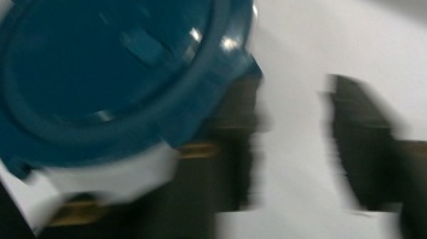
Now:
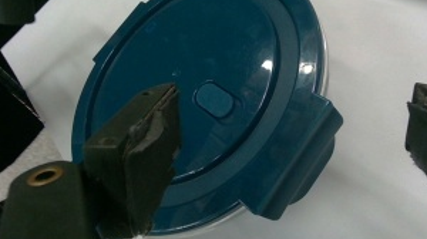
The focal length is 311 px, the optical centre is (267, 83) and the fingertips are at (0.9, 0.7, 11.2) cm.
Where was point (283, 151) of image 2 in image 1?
[207, 99]
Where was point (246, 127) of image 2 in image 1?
[173, 74]
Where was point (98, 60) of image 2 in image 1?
[19, 1]
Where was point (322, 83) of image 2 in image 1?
[248, 42]
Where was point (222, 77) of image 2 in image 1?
[153, 25]
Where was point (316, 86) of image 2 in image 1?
[242, 44]
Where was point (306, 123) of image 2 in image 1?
[230, 75]
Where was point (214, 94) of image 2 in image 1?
[142, 39]
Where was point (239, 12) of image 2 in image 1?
out of view
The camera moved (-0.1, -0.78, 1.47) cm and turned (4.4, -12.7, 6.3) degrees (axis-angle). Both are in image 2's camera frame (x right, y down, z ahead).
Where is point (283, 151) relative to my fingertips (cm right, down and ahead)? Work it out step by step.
Same point in image 1: (207, 99)
Lens distortion: small
Corrected for the turn = (207, 99) rotated by (-4.4, 12.7, -6.3) degrees = (280, 125)
Shift in y = 125 − 151 = -26 px
Pixels from centre = 125 − 83 = 42 px
Depth = (focal length × move down − pixels from centre × move ahead) ÷ shift = (311 × (-0.78) − 42 × 1.47) ÷ (-26) = (-242.58 − 61.74) ÷ (-26) = -304.32 ÷ (-26) = 11.7 cm
Right of the camera = (x − centre x) × depth ÷ focal length = (283 − 267) × 11.7 ÷ 311 = 0.6 cm
Down from the camera = (y − centre y) × depth ÷ focal length = (151 − 83) × 11.7 ÷ 311 = 2.6 cm
Offset = (right, down, depth) − fingertips = (0.6, 2.6, 11.7) − (0.9, 0.7, 11.2) = (-0.3, 1.9, 0.5) cm
Between the fingers? no
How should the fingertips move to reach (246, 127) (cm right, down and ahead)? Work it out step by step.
Same point in image 1: (173, 74)
Lens distortion: small
Corrected for the turn = (173, 74) rotated by (-4.4, 12.7, -6.3) degrees = (245, 104)
Shift in y = 104 − 127 = -23 px
Pixels from centre = 104 − 83 = 21 px
Depth = (focal length × move down − pixels from centre × move ahead) ÷ shift = (311 × (-0.78) − 21 × 1.47) ÷ (-23) = (-242.58 − 30.87) ÷ (-23) = -273.45 ÷ (-23) = 11.9 cm
Right of the camera = (x − centre x) × depth ÷ focal length = (246 − 267) × 11.9 ÷ 311 = -0.8 cm
Down from the camera = (y − centre y) × depth ÷ focal length = (127 − 83) × 11.9 ÷ 311 = 1.7 cm
Offset = (right, down, depth) − fingertips = (-0.8, 1.7, 11.9) − (0.9, 0.7, 11.2) = (-1.7, 1.0, 0.7) cm
Between the fingers? maybe
